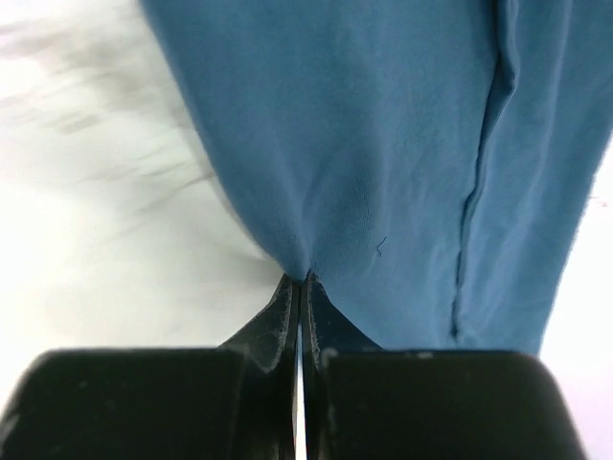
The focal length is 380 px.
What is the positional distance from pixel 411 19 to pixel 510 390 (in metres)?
0.169

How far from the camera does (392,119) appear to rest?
0.589 ft

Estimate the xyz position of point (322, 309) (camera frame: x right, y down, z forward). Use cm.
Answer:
(0.5, 2.2, 10.4)

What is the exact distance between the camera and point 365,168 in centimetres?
17.9

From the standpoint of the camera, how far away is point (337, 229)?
0.631ft

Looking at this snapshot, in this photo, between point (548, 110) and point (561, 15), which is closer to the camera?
point (561, 15)

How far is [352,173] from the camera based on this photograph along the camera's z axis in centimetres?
17.9

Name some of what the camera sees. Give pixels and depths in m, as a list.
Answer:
- teal shirt (383, 144): 0.180 m

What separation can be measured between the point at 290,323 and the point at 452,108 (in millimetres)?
155

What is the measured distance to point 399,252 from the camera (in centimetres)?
22.6

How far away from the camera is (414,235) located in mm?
226

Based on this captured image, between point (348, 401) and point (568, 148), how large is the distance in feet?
0.894

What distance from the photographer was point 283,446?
0.070 m

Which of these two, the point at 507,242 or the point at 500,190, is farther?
the point at 507,242

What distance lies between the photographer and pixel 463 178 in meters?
0.219

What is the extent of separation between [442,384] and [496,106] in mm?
209

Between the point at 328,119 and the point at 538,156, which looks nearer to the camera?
the point at 328,119

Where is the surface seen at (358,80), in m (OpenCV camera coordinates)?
(0.023, -0.065, 0.161)
